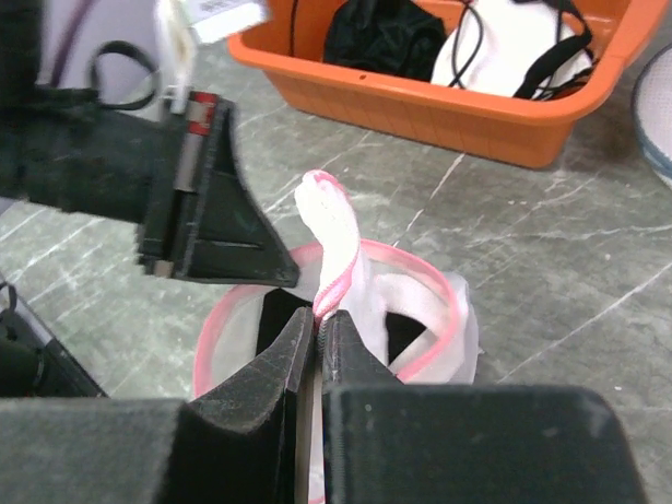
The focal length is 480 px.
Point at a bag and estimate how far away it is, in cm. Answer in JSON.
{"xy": [387, 37], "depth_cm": 51.1}
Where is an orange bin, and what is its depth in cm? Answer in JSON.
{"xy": [445, 108], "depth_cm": 37.9}
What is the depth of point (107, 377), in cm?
45.9
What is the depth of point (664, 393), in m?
0.326
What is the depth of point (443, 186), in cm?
46.4
